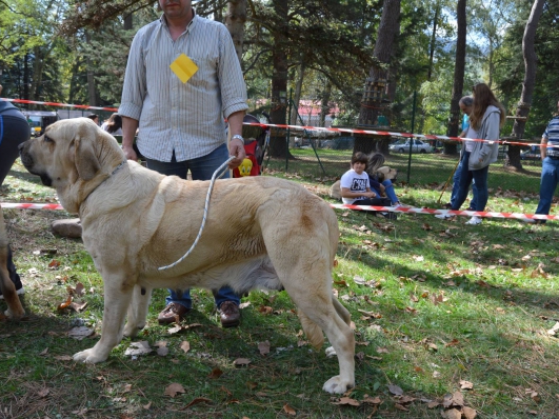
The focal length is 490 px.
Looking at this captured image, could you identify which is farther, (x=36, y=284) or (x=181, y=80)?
(x=36, y=284)

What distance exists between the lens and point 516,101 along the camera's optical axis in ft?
134

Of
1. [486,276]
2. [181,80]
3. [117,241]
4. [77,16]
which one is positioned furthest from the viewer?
[77,16]

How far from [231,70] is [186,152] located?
2.35 ft

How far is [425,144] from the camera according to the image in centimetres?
4463

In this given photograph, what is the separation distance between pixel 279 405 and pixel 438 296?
7.59 feet

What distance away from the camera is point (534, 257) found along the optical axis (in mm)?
6132

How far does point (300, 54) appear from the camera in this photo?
12477 mm

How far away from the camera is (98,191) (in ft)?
9.86

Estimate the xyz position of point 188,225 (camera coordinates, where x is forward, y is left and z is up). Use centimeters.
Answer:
(296, 55, -10)

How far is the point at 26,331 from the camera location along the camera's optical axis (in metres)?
3.52

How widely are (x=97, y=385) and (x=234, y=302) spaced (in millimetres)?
1227

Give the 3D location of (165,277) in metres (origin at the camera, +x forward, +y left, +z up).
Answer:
(3.10, 0.72, -0.43)

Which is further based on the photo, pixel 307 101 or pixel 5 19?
pixel 307 101

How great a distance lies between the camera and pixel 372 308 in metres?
4.24

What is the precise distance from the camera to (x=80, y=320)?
3.73 metres

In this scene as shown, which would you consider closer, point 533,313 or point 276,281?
point 276,281

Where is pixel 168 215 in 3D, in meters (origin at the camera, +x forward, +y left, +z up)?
(3.00, 0.68, -0.04)

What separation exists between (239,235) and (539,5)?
57.9 ft

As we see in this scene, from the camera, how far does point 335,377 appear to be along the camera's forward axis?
9.79 ft

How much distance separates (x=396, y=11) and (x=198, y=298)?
1242 centimetres

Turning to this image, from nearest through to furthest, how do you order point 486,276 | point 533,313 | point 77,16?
point 533,313 < point 486,276 < point 77,16

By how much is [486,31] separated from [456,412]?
50.6 m
